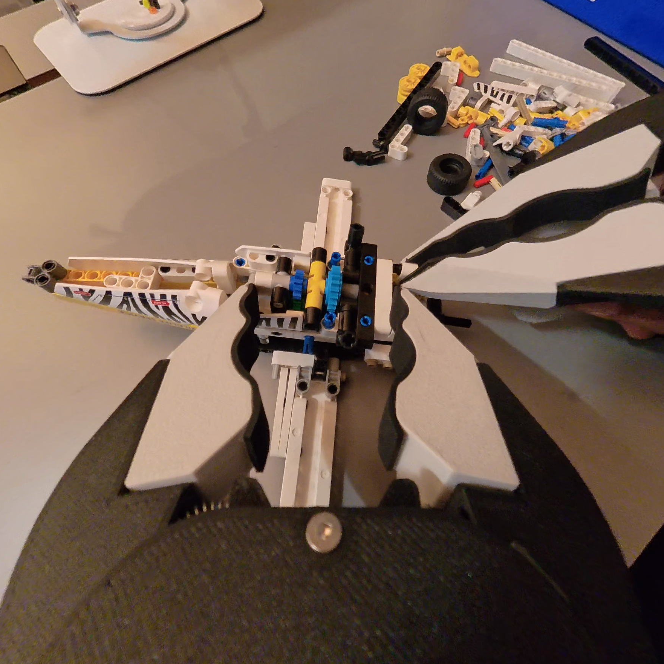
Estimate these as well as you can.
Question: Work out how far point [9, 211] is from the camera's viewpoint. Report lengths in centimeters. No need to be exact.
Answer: 24 cm

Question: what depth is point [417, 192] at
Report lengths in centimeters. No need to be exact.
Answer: 23 cm

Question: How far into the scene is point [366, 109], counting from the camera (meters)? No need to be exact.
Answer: 0.27 m

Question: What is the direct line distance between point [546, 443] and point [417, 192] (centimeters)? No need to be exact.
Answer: 21 cm

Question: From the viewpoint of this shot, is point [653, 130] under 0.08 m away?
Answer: no

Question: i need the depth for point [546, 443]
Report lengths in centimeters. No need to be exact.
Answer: 7 cm

